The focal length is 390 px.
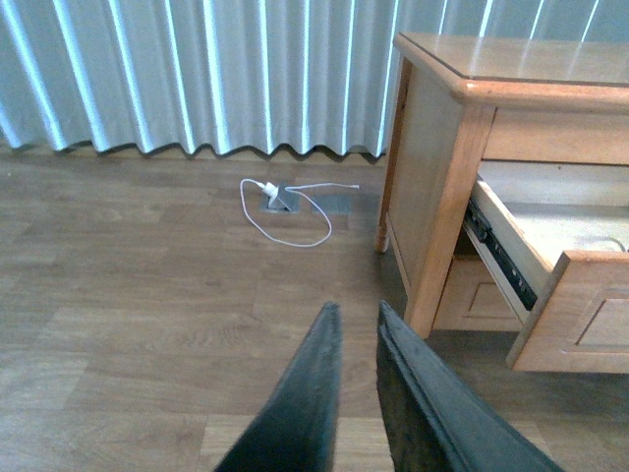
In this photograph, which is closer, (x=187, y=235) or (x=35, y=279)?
(x=35, y=279)

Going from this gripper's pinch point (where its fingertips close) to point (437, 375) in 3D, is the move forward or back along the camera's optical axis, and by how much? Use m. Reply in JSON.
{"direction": "back", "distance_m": 0.032}

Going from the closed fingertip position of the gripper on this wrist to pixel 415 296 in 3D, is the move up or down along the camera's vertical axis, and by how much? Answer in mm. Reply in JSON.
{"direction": "down", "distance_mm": 68}

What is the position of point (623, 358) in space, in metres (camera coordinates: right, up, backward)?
(0.302, -0.114, -0.380)

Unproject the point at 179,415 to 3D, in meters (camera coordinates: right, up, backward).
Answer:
(-0.219, -0.282, -0.633)

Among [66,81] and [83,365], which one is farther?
[66,81]

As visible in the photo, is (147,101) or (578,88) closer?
(578,88)

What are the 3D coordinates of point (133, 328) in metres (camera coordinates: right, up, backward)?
(-0.363, -0.175, -0.782)

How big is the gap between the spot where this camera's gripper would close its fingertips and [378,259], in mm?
927

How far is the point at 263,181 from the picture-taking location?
1.354 metres

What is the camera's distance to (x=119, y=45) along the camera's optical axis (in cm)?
121.1

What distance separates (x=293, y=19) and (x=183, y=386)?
3.707ft

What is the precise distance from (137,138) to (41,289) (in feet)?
2.367

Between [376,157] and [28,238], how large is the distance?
1.172 metres

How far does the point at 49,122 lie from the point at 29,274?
698 mm

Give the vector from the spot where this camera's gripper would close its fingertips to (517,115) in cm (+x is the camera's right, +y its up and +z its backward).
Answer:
(22.0, 16.1, -33.9)

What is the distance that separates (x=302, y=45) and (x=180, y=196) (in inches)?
24.67

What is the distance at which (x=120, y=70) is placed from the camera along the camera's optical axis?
126.5cm

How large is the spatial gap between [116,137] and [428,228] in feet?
4.234

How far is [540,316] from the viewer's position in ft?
1.139

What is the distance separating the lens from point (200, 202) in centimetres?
121.2

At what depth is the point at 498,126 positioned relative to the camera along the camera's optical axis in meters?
0.448

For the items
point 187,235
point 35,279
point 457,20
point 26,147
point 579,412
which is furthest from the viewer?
point 26,147

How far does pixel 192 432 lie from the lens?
61.0 cm

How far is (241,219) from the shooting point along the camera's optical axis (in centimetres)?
114.2

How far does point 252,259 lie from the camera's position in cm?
99.0

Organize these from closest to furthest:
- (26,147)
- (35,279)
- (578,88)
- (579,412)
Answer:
(578,88)
(579,412)
(35,279)
(26,147)
